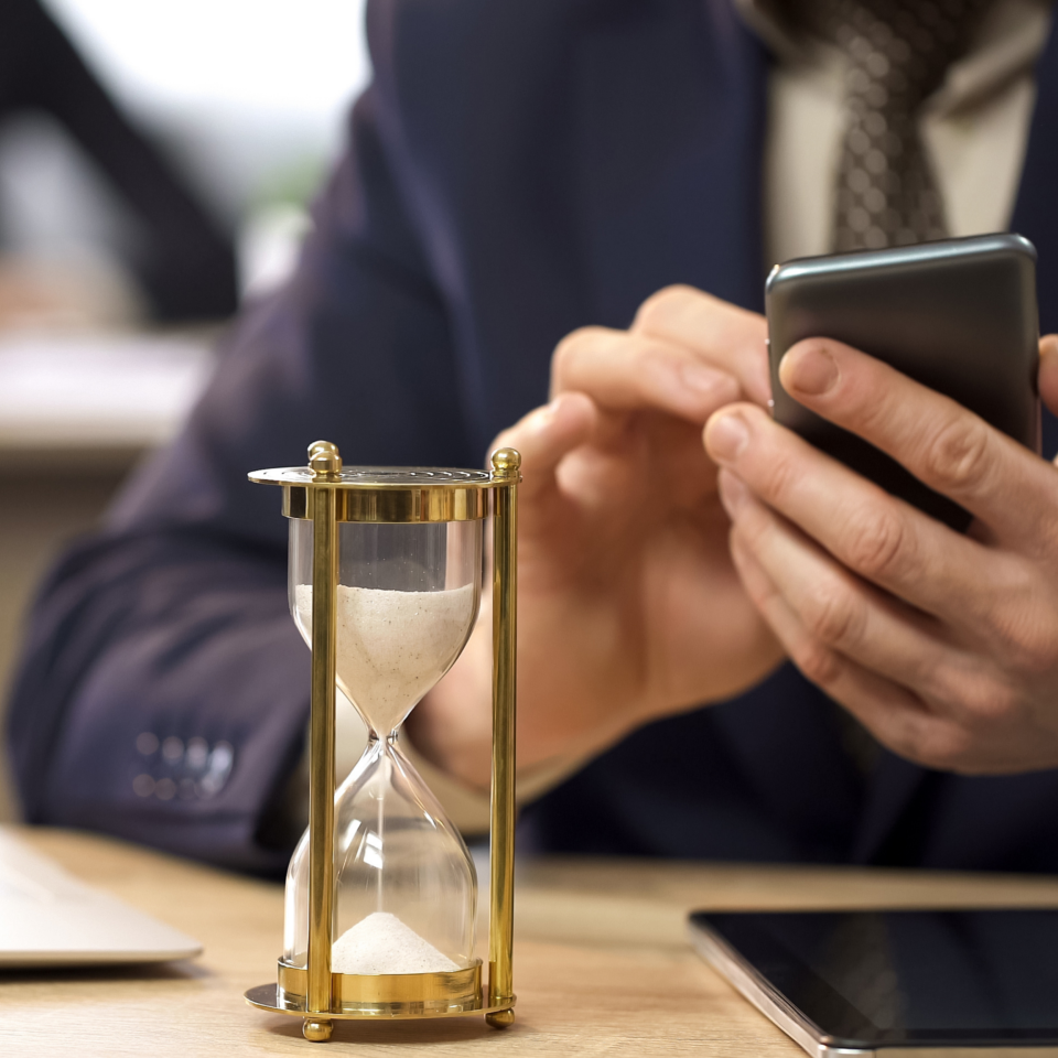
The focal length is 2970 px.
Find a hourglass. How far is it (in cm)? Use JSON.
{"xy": [384, 809], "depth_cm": 74.4}
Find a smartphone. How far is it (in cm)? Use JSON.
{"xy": [917, 337], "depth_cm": 77.6}
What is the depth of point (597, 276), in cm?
106.1
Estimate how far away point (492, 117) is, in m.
1.07
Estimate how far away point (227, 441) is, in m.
1.14
